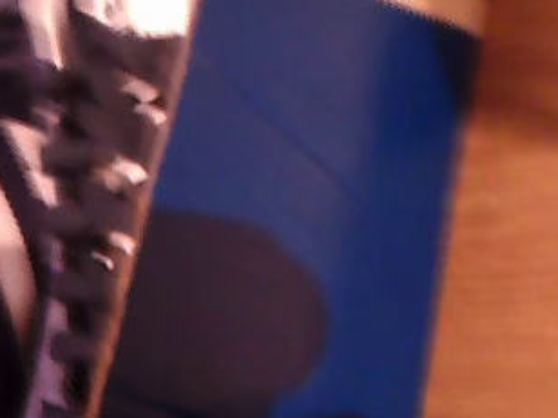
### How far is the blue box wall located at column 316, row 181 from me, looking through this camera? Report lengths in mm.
168 mm

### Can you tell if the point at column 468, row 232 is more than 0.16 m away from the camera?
Yep

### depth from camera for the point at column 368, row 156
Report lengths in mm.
185 mm

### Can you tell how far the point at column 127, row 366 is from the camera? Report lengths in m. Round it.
0.12 m

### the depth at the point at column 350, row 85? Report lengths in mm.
179 mm

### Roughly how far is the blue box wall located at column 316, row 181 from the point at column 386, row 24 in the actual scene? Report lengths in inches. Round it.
2 in

